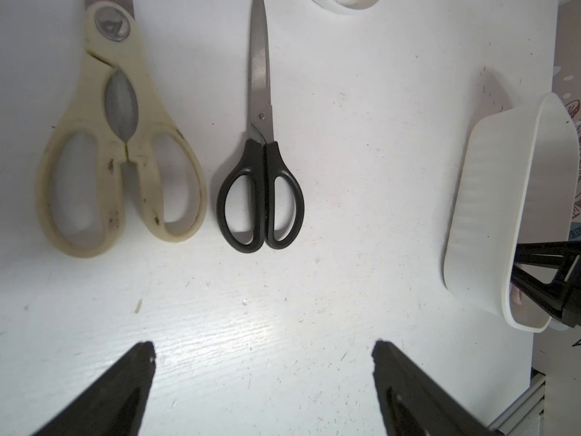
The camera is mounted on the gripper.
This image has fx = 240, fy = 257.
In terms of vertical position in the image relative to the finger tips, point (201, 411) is further down.
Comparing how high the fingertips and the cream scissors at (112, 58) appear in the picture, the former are lower.
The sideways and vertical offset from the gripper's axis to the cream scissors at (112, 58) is 0.08 m to the left and 0.10 m up.
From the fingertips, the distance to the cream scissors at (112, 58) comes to 0.15 m.
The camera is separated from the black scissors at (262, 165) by 0.17 m.
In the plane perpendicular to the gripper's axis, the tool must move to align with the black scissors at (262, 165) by 0.00 m to the left and 0.04 m up.
